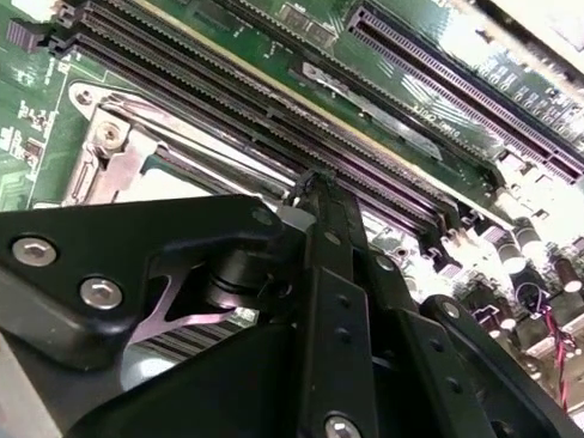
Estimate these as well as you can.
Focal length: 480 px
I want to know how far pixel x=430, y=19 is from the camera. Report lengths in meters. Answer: Roughly 0.134m from the viewpoint.
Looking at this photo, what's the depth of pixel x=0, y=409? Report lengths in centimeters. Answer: Its depth is about 8.0cm.
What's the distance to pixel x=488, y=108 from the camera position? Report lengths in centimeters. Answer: Somewhere near 13.7cm.
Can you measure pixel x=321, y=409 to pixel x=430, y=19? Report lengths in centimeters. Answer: approx 11.3cm
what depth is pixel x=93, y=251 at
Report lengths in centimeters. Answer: The depth is 8.1cm.
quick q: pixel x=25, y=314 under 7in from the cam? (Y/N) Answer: Y.
